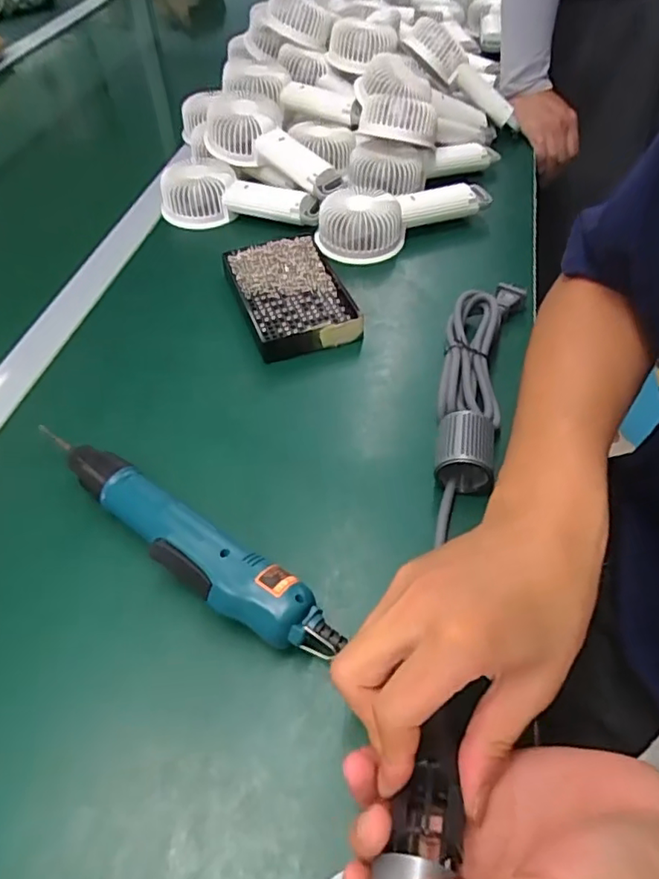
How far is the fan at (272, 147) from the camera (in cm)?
62.5
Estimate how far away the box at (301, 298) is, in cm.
51.6
